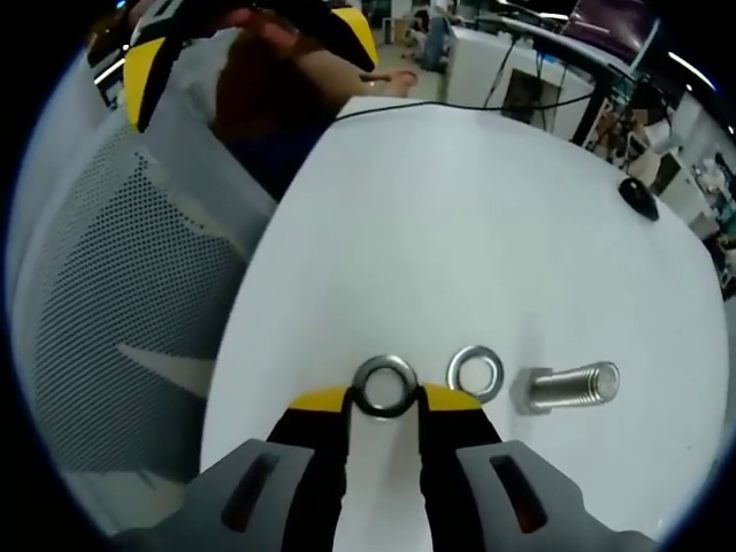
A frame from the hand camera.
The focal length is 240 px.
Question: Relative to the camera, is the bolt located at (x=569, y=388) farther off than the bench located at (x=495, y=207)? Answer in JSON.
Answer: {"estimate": false}

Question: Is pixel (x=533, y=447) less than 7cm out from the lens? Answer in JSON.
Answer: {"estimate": false}

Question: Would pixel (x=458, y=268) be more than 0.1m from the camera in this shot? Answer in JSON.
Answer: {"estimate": true}

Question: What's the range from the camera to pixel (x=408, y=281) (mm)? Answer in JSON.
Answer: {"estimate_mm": 155}

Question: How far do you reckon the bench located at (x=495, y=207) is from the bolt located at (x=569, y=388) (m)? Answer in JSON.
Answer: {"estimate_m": 0.153}

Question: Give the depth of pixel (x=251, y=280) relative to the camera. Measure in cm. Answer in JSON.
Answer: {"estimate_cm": 16.1}

